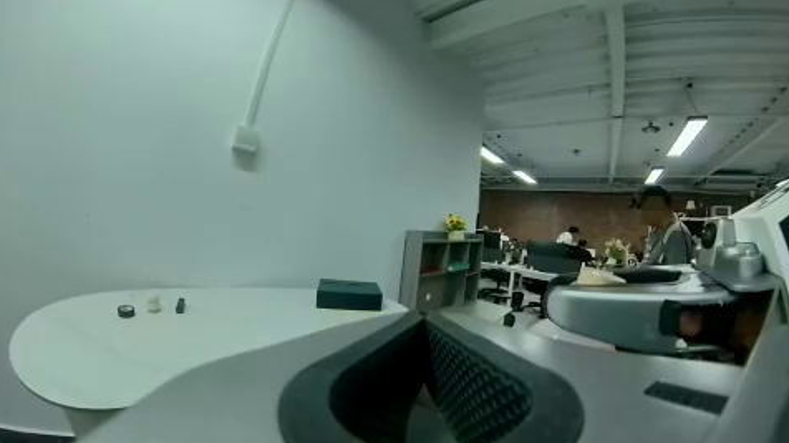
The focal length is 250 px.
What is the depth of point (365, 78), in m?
1.324
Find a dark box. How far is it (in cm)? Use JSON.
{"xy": [347, 296], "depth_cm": 85.5}
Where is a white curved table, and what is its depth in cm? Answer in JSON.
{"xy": [219, 332], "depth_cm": 52.0}
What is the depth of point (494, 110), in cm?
303.1
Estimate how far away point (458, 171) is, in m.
2.044
